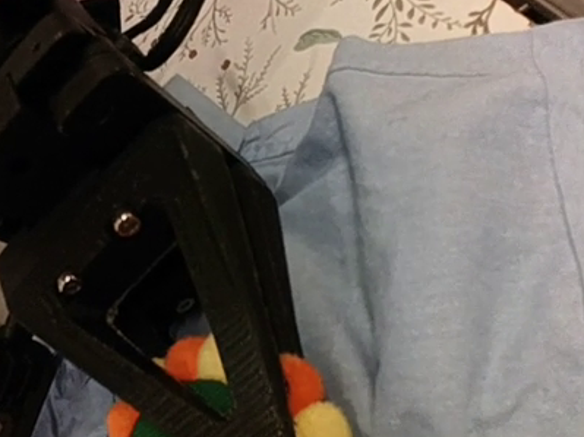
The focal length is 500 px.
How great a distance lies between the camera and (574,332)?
9.8 centimetres

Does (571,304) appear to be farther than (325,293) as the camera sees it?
No

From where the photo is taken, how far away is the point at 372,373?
0.379 ft

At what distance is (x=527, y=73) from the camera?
13.0 cm

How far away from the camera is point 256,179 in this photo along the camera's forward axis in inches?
5.50

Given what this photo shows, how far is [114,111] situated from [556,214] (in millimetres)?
104

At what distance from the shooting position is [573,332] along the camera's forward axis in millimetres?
98

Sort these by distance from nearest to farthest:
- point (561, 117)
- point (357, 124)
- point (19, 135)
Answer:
point (19, 135) → point (561, 117) → point (357, 124)

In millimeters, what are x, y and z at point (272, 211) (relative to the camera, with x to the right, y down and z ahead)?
(-5, -2, 136)

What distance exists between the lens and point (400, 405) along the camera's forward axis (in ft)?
0.346

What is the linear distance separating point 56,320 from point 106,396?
0.070m

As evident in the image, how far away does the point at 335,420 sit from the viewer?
94mm

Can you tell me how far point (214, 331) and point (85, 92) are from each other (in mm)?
55

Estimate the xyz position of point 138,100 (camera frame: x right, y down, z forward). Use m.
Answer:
(-0.032, -0.025, 0.100)

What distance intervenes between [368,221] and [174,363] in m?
0.062

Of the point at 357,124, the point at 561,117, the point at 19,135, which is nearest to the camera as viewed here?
the point at 19,135

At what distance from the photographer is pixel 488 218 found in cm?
11.7

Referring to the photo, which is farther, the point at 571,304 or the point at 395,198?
the point at 395,198

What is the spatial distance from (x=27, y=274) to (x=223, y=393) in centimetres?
5.5

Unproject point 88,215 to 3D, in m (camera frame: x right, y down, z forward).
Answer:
(-0.046, -0.001, 0.106)

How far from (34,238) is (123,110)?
4.0 cm

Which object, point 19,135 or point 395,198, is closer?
point 19,135

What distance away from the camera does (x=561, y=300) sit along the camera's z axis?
0.335ft
